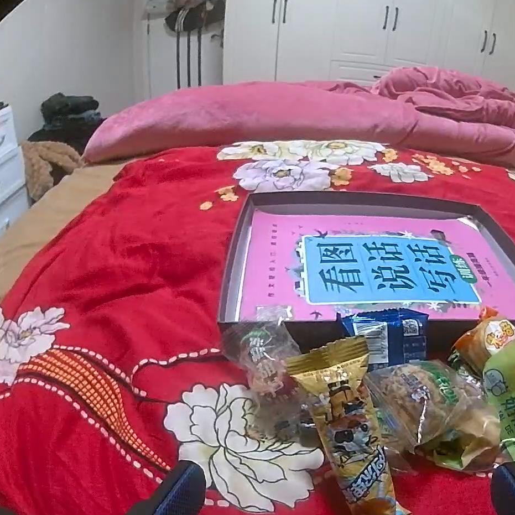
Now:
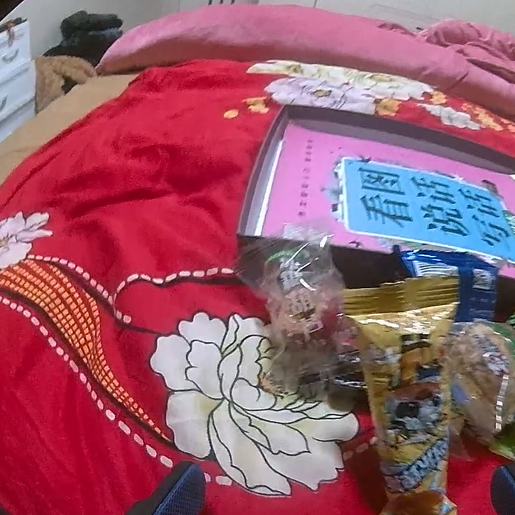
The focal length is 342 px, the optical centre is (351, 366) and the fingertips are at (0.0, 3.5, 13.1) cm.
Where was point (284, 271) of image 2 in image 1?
[252, 348]
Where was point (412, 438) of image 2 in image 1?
[353, 457]
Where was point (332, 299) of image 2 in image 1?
[289, 364]
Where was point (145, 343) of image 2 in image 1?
[158, 410]
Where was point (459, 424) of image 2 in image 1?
[401, 445]
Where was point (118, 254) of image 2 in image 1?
[129, 343]
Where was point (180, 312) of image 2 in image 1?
[182, 385]
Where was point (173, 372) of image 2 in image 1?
[181, 429]
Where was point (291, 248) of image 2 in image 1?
[258, 328]
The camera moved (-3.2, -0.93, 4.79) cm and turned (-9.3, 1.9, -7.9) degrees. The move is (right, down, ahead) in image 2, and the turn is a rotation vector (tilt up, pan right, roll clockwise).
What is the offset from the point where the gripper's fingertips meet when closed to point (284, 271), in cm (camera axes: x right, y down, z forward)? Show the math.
Same point in image 1: (252, 348)
Lens distortion: small
Without the rotation = (252, 348) rotated by (9.3, -1.9, 7.9) degrees = (244, 276)
Parallax in x = 244 - 284 = -40 px
Pixels from centre = 244 - 351 = -107 px
Depth = (focal length * move right - pixels from centre * move ahead) / parallax = (342 * (-3.2) - (-107) * 4.79) / (-40) = (-1094.4 - (-512.53)) / (-40) = -581.87 / (-40) = 14.5 cm
Right of the camera: about -2.9 cm
Down from the camera: about -4.2 cm
Offset = (right, down, depth) - fingertips = (-2.9, -4.2, 14.5) - (0.0, 3.5, 13.1) = (-2.9, -7.7, 1.4) cm
Between the fingers? no
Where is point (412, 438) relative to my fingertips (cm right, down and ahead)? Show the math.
Same point in image 1: (353, 457)
Lens distortion: small
Without the rotation = (353, 457) rotated by (9.3, -1.9, 7.9) degrees = (333, 398)
Parallax in x = 333 - 412 = -79 px
Pixels from centre = 333 - 351 = -18 px
Depth = (focal length * move right - pixels from centre * move ahead) / parallax = (342 * (-3.2) - (-18) * 4.79) / (-79) = (-1094.4 - (-86.22)) / (-79) = -1008.18 / (-79) = 12.8 cm
Right of the camera = (x - centre x) * depth / focal length = (412 - 351) * 12.8 / 342 = 2.3 cm
Down from the camera = (y - centre y) * depth / focal length = (438 - 366) * 12.8 / 342 = 2.7 cm
Offset = (right, down, depth) - fingertips = (2.3, 2.7, 12.8) - (0.0, 3.5, 13.1) = (2.3, -0.8, -0.3) cm
Between the fingers? maybe
